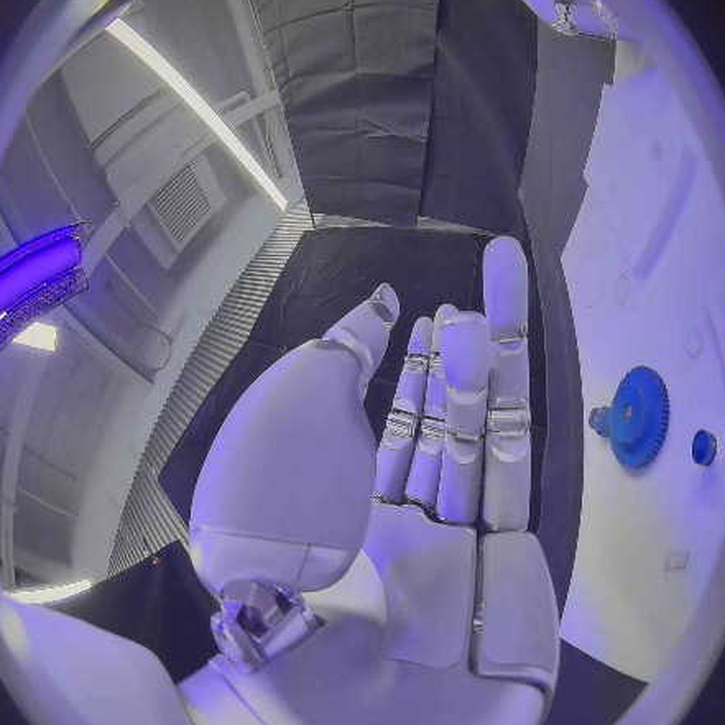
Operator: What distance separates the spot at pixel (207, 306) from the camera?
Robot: Around 1.30 m
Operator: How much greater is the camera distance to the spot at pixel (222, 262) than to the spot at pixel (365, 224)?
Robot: Around 0.22 m
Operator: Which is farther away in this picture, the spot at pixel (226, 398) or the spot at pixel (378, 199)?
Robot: The spot at pixel (378, 199)
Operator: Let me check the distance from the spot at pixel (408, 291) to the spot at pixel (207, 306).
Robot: Around 1.30 m
